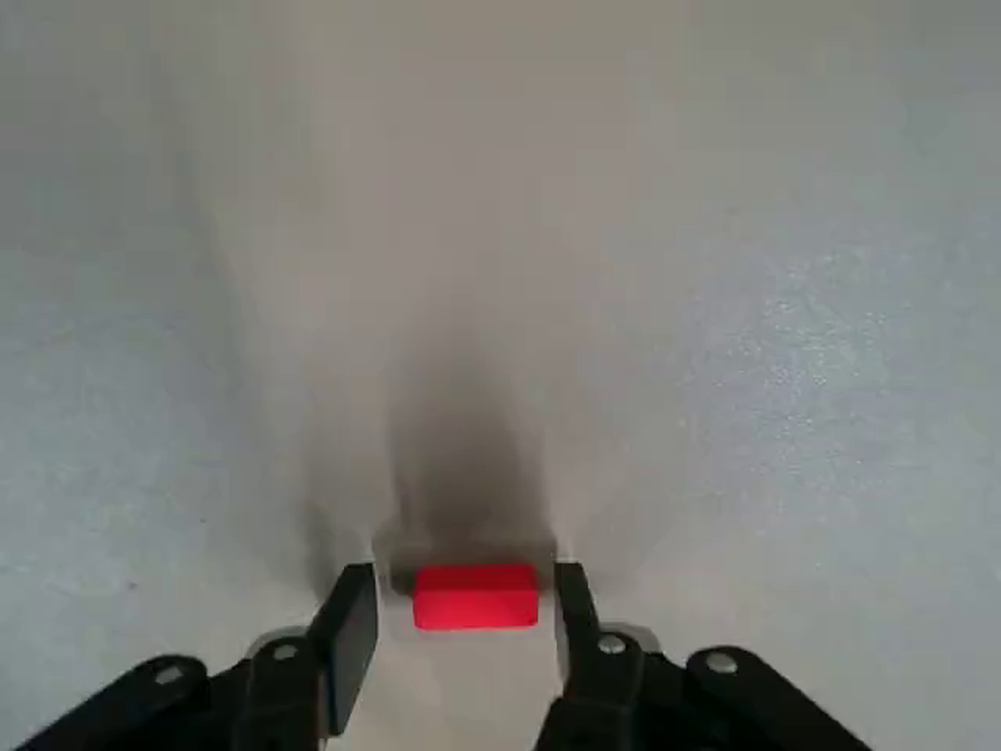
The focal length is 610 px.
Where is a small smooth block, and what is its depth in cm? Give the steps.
Pixel: (457, 598)
Opposite edges: (413, 599), (538, 595)
Size in the image = √((538 - 413)² + (599 - 595)²) = 125 px
Real size ≈ 3.1 cm
Distance = focal length · real size / size in the image = 610 · 3.1 / 125 = 15.1 cm
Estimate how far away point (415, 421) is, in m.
0.153
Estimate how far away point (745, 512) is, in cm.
16.0
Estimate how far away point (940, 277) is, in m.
0.148
